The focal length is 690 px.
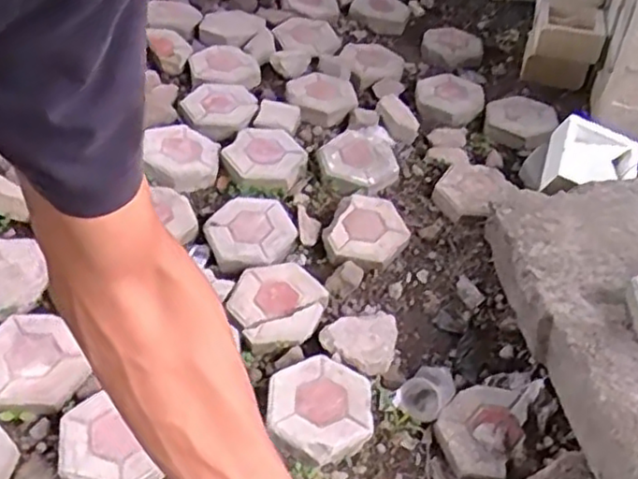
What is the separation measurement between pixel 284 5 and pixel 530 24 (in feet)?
2.446

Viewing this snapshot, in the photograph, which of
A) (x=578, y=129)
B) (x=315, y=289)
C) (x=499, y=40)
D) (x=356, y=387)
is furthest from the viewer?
(x=499, y=40)

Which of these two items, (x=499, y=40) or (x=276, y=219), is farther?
(x=499, y=40)

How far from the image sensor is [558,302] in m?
1.260

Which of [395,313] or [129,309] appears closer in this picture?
[129,309]

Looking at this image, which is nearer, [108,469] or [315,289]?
[108,469]

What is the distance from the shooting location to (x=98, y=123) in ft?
1.018

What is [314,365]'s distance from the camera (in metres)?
1.359

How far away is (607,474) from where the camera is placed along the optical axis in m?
1.077

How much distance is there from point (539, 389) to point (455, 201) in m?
0.484

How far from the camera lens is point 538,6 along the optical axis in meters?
1.953

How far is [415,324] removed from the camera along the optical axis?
1460mm

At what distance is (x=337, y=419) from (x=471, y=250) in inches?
20.72

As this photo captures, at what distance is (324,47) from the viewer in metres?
1.998

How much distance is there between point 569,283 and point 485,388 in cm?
25.8

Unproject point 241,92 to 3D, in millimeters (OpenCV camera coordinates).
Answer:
(-202, -387, 1818)

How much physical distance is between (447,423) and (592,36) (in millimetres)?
1127

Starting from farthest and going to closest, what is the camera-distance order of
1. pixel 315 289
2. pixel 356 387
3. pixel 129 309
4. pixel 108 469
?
1. pixel 315 289
2. pixel 356 387
3. pixel 108 469
4. pixel 129 309

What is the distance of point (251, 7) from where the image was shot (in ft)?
6.900

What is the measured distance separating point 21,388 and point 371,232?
777mm

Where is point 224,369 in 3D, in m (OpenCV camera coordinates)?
(-0.057, 0.078, 0.421)

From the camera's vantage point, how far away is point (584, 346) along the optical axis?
47.66 inches

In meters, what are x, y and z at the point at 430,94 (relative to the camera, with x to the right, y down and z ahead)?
(0.313, -0.405, 1.935)
